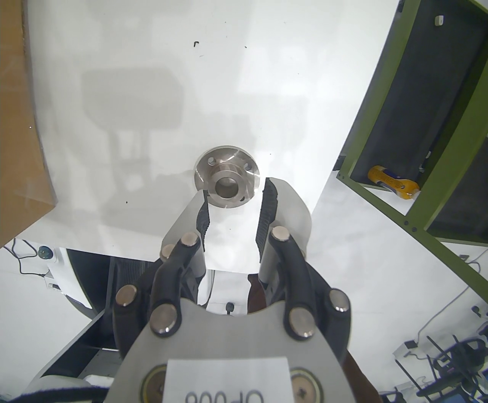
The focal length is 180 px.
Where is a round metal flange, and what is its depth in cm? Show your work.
Pixel: (227, 182)
Opposite edges: (205, 152), (249, 199)
Size in pixels = sqrt((249 - 205)^2 + (199 - 152)^2) = 64 px
Actual size ≈ 5.5 cm
Distance = focal length * actual size / size in pixels = 180 * 5.5 / 64 = 15.5 cm
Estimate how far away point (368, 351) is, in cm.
161.9
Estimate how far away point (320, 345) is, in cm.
5.1
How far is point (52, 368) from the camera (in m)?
0.418
